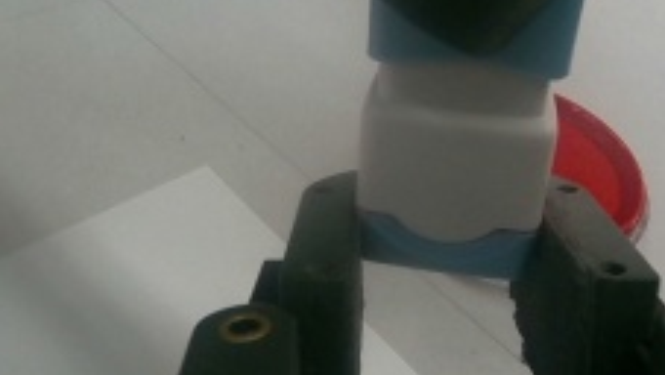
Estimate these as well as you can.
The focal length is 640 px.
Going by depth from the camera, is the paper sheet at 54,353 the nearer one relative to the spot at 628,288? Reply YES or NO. NO
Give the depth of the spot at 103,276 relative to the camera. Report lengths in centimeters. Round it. approximately 16cm
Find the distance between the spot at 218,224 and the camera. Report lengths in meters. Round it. approximately 0.17m
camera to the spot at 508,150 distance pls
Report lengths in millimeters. approximately 72mm
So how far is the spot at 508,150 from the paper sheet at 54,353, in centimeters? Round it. approximately 11cm
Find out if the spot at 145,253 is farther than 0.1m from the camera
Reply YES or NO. YES
